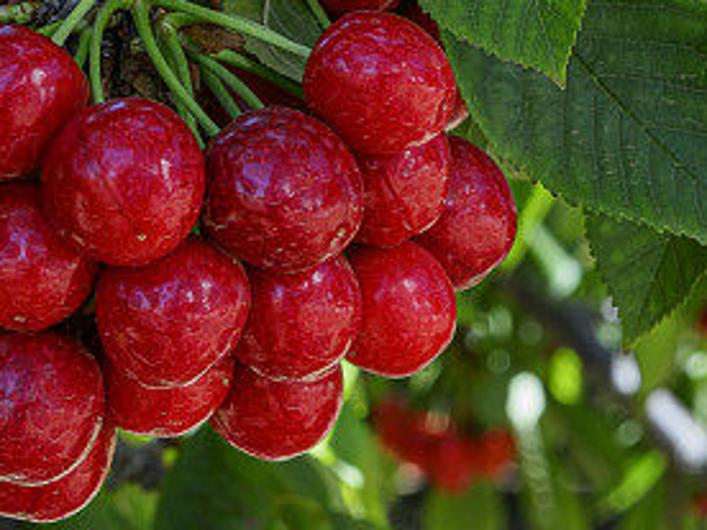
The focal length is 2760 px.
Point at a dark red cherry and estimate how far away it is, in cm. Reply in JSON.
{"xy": [283, 190], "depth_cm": 40.8}
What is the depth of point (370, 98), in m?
0.424
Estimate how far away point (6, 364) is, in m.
0.415
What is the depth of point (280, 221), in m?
0.410
